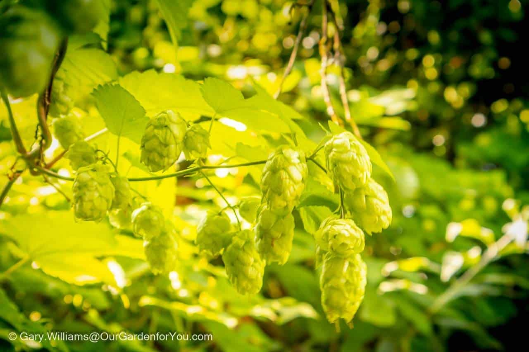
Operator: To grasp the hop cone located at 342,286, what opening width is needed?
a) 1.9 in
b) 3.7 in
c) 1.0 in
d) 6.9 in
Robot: c
